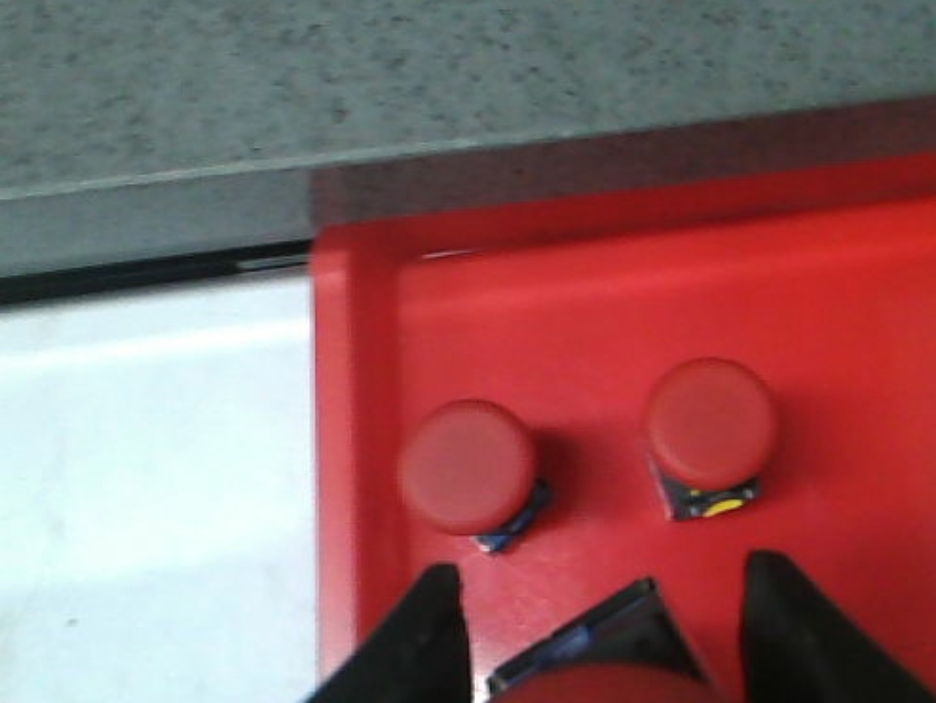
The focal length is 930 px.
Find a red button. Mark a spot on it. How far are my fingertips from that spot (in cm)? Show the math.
Where the fingertips would meet: at (622, 633), depth ≈ 11.7 cm
Red button: at (471, 456), depth ≈ 25.9 cm
Forward = object depth - fingertip depth = 25.9 - 11.7 = 14.2 cm
Right of the fingertips ≈ -3.8 cm
Down from the fingertips ≈ -1.0 cm
Total distance = √(forward² + right² + down²) = √(14.2² + (-3.8)² + (-1.0)²) = 14.7 cm
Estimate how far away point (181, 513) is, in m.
0.33
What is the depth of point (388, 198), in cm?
29.6
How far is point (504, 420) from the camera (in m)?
0.26
